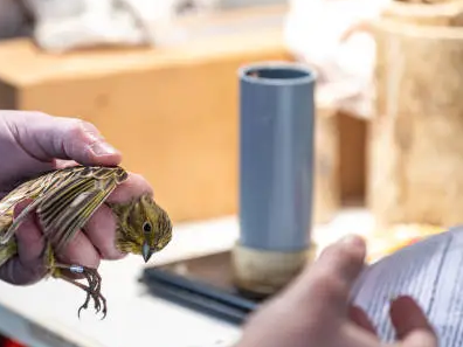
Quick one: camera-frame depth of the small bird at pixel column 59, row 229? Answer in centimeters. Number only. 129.3
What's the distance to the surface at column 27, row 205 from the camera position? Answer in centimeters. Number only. 128.7
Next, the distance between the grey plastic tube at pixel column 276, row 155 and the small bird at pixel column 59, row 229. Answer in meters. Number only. 0.601
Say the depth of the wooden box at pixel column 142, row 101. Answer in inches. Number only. 78.2
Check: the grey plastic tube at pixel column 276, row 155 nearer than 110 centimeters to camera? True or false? false
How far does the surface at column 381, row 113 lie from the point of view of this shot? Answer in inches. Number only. 80.3
